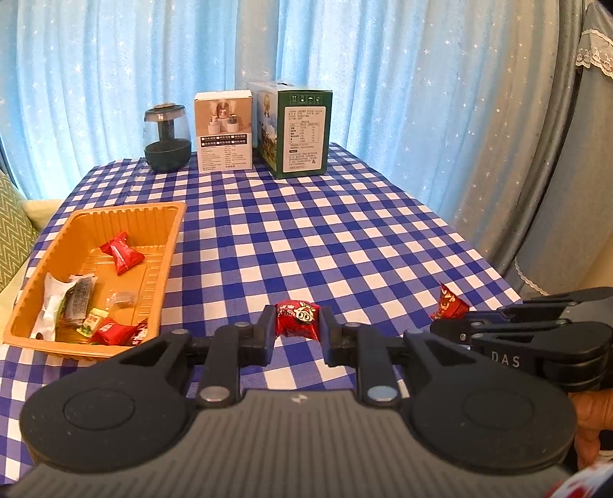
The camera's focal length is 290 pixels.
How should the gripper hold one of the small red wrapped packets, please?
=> Gently, without crushing the wrapper.
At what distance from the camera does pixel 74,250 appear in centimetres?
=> About 34.7 centimetres
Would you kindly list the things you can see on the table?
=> I can see an orange tray holding small wrapped packets, a dark container with a clear upper part, and two boxes at the back.
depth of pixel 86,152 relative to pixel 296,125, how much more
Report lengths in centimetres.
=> About 28.8 centimetres
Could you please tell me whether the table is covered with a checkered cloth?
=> Yes, the table has a checkered cloth on it.
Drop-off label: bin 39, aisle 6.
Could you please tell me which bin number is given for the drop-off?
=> The drop-off is bin 39.
